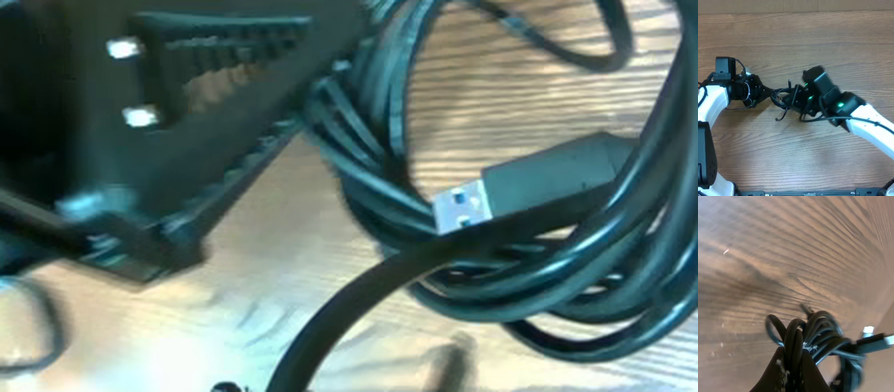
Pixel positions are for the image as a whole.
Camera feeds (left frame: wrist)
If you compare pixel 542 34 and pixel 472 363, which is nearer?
pixel 542 34

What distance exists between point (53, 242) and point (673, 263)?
0.14 m

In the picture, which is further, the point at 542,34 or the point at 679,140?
the point at 542,34

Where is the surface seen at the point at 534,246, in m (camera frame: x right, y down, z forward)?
(0.042, 0.012, 0.153)

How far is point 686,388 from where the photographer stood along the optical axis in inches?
8.69

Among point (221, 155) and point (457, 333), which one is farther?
point (457, 333)

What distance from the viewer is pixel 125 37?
0.16 m

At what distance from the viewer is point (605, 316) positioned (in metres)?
0.16

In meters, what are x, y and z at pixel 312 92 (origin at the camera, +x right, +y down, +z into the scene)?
(-0.010, -0.027, 0.170)

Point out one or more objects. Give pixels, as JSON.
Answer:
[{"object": "USB plug", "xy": [479, 198]}]

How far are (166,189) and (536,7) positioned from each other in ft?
0.46

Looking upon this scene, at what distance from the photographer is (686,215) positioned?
0.14 meters

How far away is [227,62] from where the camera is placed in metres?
0.17

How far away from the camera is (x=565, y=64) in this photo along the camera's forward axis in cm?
22.2

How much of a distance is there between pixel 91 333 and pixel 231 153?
0.48 m

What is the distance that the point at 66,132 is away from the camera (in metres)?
0.15

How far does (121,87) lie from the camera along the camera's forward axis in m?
0.16

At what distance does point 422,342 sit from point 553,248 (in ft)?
0.51
